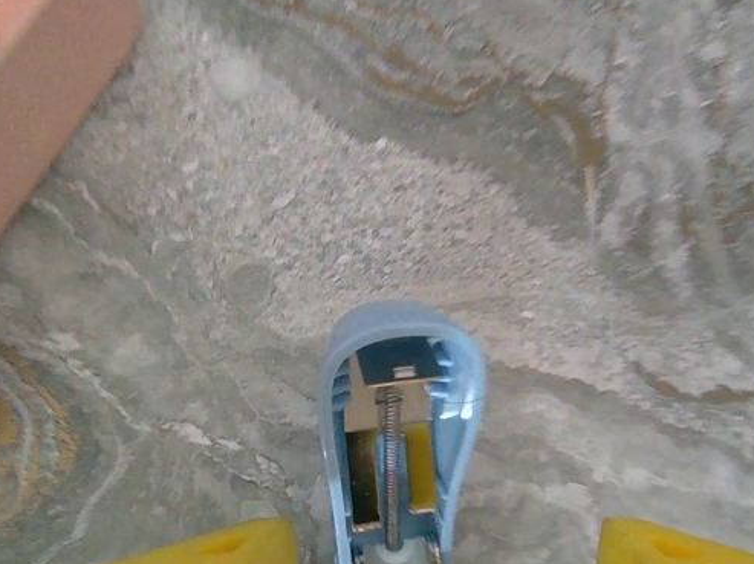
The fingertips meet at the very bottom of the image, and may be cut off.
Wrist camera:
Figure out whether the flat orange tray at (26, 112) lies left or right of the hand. left
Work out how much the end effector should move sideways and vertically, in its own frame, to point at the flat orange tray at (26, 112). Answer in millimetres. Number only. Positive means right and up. [-79, 60]
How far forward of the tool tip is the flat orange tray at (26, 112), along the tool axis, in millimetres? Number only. 47
